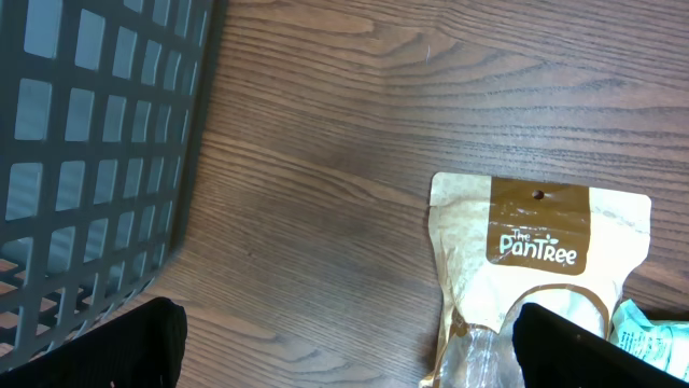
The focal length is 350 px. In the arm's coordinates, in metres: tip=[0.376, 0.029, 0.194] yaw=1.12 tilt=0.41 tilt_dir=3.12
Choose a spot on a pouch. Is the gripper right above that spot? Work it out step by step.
Pouch: pixel (538, 248)
Going straight down, the gripper lands at: (388, 216)
Gap right in the picture ≈ 0.109 m
Gap up in the picture ≈ -0.015 m
Picture right, in the arm's axes = (cos(yaw), sin(yaw)) = (cos(1.12), sin(1.12)) = (0.436, 0.900)
Picture up, in the arm's axes = (-sin(yaw), cos(yaw)) = (-0.900, 0.436)
Move = gap right · picture right + gap up · picture up = 0.109 · (0.436, 0.900) + (-0.015) · (-0.900, 0.436) = (0.061, 0.092) m
Goal = tip + move = (0.376, 0.029) + (0.061, 0.092) = (0.437, 0.121) m
Distance to move = √(0.061² + 0.092²) = 0.110 m
Lined up (within 0.02 m)? 0.110 ≥ 0.02, so no
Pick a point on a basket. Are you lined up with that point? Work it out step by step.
Basket: pixel (98, 162)
Going straight down, the gripper lands at: (388, 216)
Gap right in the picture ≈ -0.149 m
Gap up in the picture ≈ 0.042 m
Picture right, in the arm's axes = (cos(yaw), sin(yaw)) = (cos(1.12), sin(1.12)) = (0.436, 0.900)
Picture up, in the arm's axes = (-sin(yaw), cos(yaw)) = (-0.900, 0.436)
Move = gap right · picture right + gap up · picture up = -0.149 · (0.436, 0.900) + 0.042 · (-0.900, 0.436) = (-0.103, -0.116) m
Goal = tip + move = (0.376, 0.029) + (-0.103, -0.116) = (0.273, -0.087) m
Distance to move = √((-0.103)² + (-0.116)²) = 0.155 m
Lined up (within 0.02 m)? 0.155 ≥ 0.02, so no
